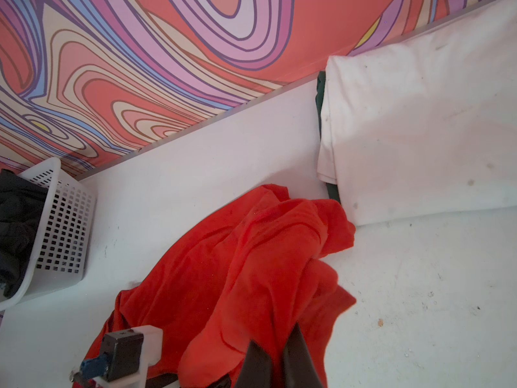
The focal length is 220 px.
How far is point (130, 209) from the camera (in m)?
0.469
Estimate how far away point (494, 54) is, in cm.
24.9
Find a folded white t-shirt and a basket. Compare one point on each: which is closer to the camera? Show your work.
Folded white t-shirt: pixel (444, 117), depth ≈ 26.8 cm
Basket: pixel (65, 228), depth ≈ 42.9 cm
Comparison: 26.8 < 42.9
Closer: folded white t-shirt
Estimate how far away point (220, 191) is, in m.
0.401
